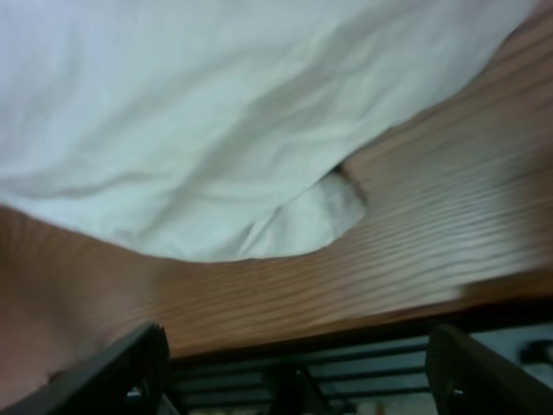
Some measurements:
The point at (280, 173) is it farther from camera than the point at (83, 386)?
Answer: Yes
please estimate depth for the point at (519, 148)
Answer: 20.0 cm
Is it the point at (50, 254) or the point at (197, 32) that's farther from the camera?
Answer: The point at (50, 254)
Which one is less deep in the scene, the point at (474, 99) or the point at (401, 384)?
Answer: The point at (474, 99)
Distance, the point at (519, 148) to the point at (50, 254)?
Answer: 43.2 cm
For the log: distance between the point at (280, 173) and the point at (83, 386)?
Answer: 20.9 cm
